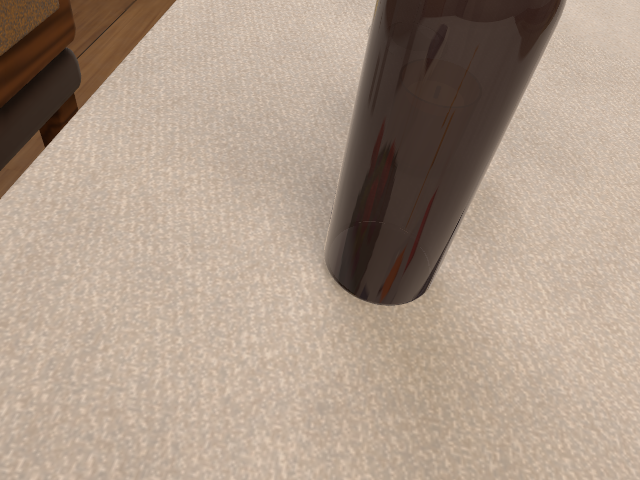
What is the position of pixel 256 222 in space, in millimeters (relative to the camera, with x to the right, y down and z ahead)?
(-44, -12, 362)

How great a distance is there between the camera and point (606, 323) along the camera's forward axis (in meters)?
0.34

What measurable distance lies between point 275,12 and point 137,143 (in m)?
0.27

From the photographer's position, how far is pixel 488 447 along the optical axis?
0.28 metres

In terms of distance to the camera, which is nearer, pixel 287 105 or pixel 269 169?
pixel 269 169

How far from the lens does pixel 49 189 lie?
35.7 cm

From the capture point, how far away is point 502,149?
46.0cm

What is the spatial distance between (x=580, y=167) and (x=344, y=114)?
212 millimetres

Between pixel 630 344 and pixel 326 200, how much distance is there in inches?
8.77

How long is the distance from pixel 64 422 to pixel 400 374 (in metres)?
0.18

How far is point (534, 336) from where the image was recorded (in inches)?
12.94

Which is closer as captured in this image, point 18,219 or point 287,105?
point 18,219

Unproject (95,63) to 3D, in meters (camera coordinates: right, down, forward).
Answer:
(-0.768, -0.604, 1.787)

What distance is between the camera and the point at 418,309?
33.1cm

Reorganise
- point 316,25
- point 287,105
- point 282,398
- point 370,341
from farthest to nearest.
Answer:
1. point 316,25
2. point 287,105
3. point 370,341
4. point 282,398

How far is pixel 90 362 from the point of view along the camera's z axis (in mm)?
278

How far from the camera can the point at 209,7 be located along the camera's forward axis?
56.4 centimetres

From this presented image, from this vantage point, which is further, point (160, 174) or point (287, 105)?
point (287, 105)

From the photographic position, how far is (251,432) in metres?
0.27

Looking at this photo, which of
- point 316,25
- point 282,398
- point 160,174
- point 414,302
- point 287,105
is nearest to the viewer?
point 282,398

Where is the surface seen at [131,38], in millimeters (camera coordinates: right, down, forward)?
(-695, -743, 1925)

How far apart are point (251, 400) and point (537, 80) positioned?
1.510 feet

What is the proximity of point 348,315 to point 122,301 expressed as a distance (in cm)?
13.4
